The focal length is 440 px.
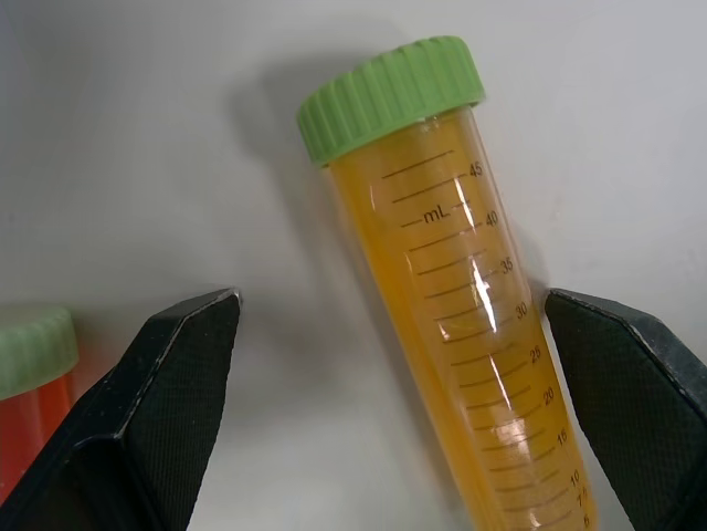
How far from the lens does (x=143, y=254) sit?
0.314ft

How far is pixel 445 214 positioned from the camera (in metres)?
0.079

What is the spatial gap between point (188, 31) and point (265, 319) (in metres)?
0.062

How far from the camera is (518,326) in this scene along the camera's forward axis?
8.5 cm

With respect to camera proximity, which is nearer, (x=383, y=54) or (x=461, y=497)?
(x=383, y=54)

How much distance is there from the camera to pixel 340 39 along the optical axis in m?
0.089

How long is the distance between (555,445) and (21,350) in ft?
0.359

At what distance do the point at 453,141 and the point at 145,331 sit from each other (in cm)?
6.2

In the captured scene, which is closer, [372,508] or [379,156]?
[379,156]

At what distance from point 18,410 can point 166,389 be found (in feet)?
0.165

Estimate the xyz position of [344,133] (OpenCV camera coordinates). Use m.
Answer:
(-0.002, -0.024, 0.077)

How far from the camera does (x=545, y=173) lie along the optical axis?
0.309ft

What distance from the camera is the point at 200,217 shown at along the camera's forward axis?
9.5 centimetres

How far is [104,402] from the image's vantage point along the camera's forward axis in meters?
0.060

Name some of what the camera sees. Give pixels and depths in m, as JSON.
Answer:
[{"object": "red test tube", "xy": [28, 387], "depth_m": 0.087}]

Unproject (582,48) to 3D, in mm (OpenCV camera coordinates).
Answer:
(47, -46, 90)

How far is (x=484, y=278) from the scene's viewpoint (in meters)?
0.081
